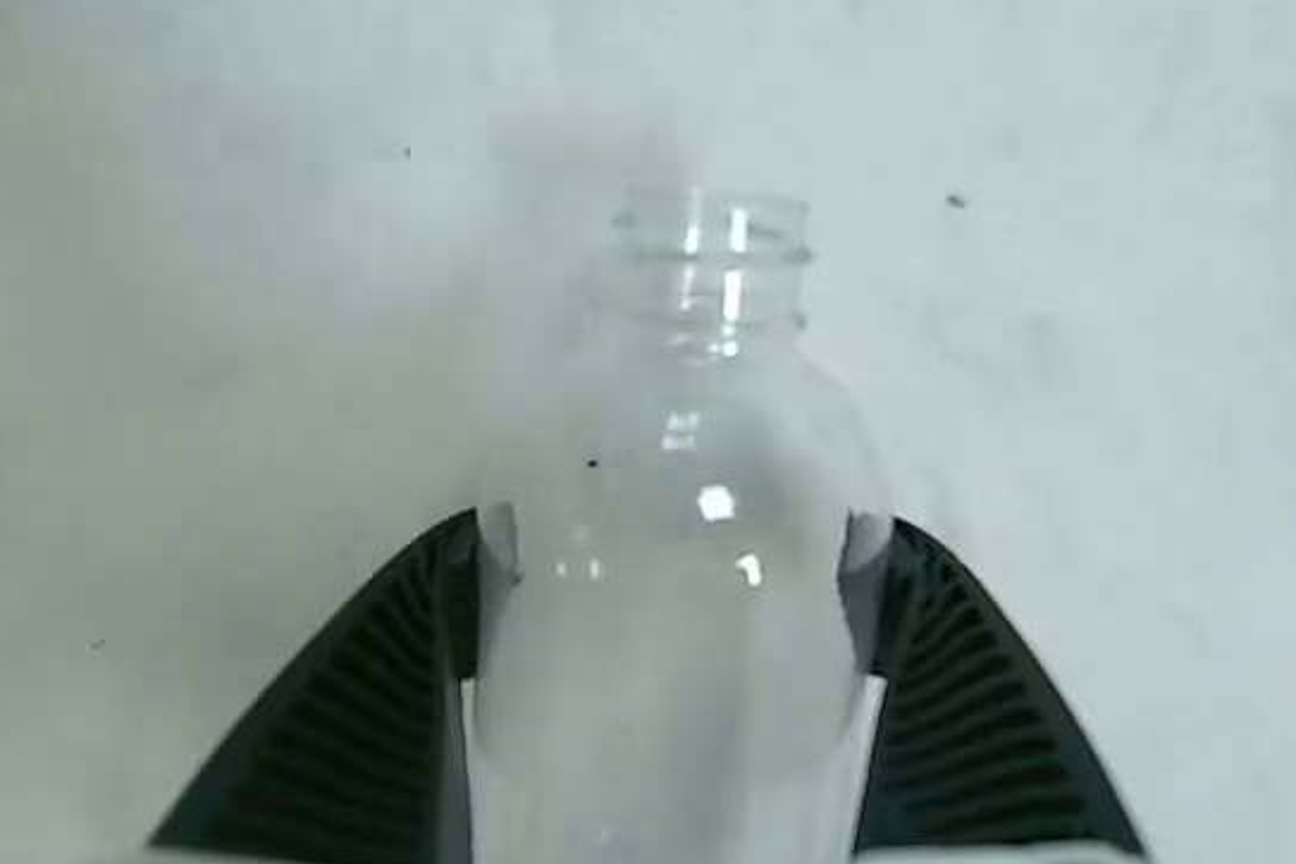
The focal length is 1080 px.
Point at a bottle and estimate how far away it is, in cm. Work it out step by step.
Position in the image: (686, 519)
Endpoints: (483, 591), (877, 600)
Apparent span = sqrt((877 - 483)**2 + (600 - 591)**2) = 394 px
Actual span ~ 4.5 cm
Distance = focal length * actual span / apparent span = 1080 * 4.5 / 394 = 12.3 cm
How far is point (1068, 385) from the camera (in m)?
0.133
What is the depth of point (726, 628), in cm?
13.2
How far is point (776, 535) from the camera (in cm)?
13.0
